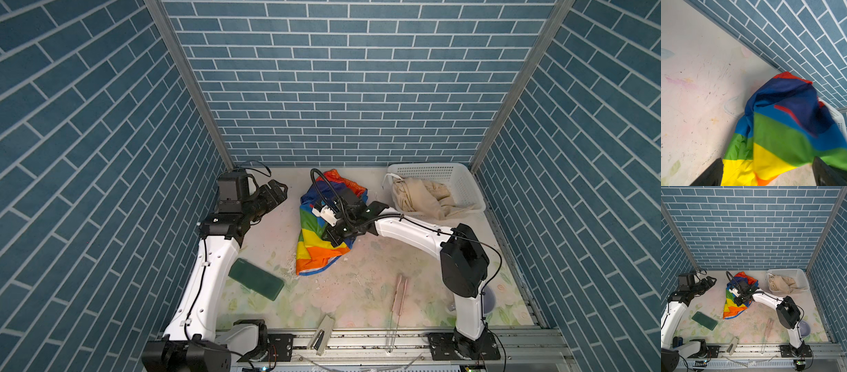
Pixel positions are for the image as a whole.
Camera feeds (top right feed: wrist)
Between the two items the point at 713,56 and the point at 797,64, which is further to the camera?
the point at 797,64

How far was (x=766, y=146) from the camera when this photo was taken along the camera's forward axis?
0.18 meters

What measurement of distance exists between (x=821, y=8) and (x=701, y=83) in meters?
0.44

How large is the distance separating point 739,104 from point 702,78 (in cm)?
14.7

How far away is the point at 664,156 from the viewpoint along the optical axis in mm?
270

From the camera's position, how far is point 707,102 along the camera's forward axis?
0.35 metres

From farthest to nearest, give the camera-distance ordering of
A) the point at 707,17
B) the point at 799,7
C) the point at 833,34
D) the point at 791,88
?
the point at 707,17
the point at 833,34
the point at 799,7
the point at 791,88

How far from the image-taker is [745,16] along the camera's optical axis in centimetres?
40.9

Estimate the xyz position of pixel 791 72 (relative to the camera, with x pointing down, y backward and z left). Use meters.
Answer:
(-0.111, -0.601, -0.227)

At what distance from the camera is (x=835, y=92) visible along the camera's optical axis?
641 mm

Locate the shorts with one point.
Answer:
(776,136)

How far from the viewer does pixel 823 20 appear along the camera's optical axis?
13.58 inches

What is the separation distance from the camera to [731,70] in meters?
0.43

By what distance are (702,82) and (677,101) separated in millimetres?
83

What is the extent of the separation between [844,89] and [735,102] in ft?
2.22

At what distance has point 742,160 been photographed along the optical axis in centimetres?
28.9

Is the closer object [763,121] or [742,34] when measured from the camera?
[763,121]

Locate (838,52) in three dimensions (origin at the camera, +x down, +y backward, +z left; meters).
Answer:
(-0.166, -0.426, -0.376)
